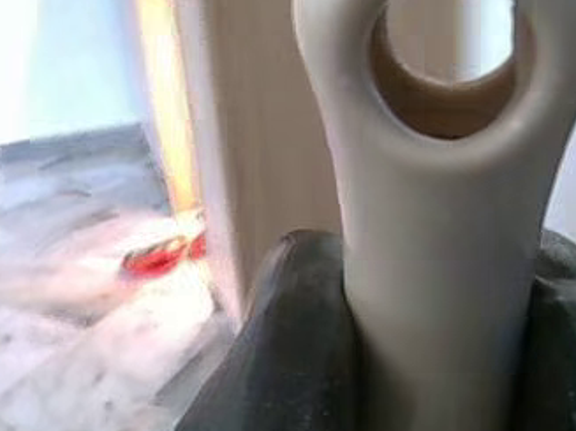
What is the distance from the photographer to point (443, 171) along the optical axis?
66mm

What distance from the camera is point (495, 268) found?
67 mm

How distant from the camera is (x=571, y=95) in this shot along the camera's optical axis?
0.068 meters

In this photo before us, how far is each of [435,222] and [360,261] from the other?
1.1cm

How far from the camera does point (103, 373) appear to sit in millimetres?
1535

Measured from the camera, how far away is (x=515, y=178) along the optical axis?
67mm

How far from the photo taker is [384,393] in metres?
0.076

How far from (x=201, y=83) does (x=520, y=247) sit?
3.782 feet

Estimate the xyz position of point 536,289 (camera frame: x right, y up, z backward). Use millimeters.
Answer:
(27, -8, -76)

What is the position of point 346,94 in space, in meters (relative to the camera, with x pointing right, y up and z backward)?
(0.006, 0.012, -0.069)

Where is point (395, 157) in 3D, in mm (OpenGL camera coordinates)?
(10, 6, -68)

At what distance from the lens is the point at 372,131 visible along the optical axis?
69 millimetres

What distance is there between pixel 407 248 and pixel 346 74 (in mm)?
18

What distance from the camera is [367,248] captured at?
0.239 feet

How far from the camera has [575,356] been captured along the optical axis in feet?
0.211
